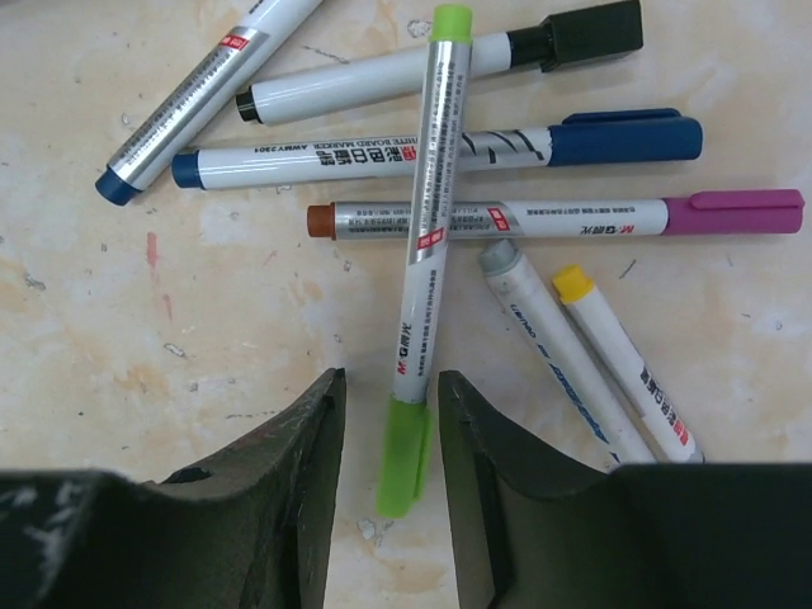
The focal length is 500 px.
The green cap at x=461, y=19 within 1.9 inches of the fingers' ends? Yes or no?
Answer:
no
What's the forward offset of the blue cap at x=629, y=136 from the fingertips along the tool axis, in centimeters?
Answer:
about 3.9 centimeters
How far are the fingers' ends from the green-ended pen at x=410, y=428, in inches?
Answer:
about 0.6 inches
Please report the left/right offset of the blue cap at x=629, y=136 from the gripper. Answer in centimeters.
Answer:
6.4 centimeters to the right
